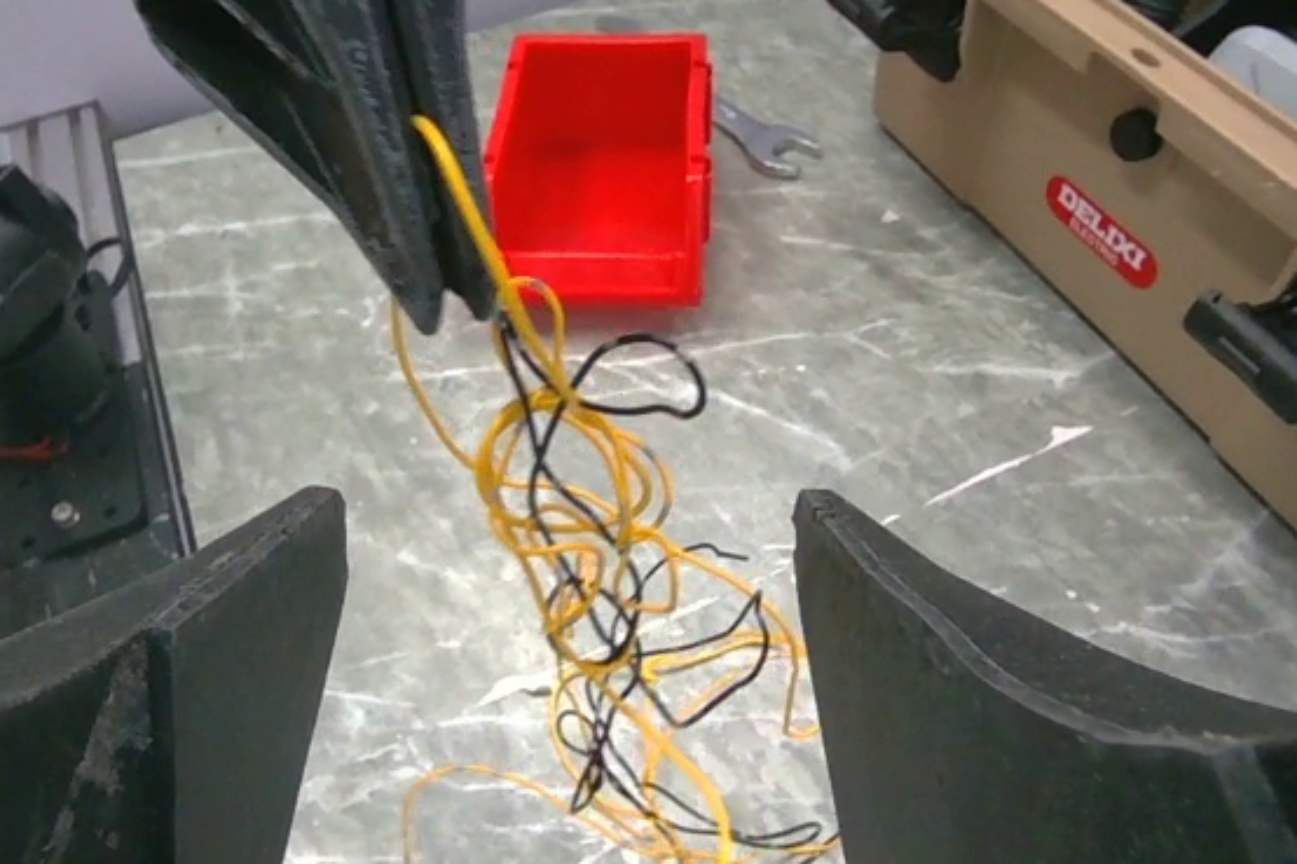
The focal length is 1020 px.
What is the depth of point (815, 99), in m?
0.702
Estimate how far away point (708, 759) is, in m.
0.420
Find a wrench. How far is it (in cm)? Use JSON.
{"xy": [769, 141], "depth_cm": 66.8}
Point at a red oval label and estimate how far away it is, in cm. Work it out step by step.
Position in the image: (1113, 242)
Edge pixels: (1047, 184), (1155, 280)
Apparent size = √((1155 - 1047)² + (280 - 184)²) = 144 px
True size ≈ 7.6 cm
Distance = focal length × true size / apparent size = 1020 × 7.6 / 144 = 53.8 cm
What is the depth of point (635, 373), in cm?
55.4
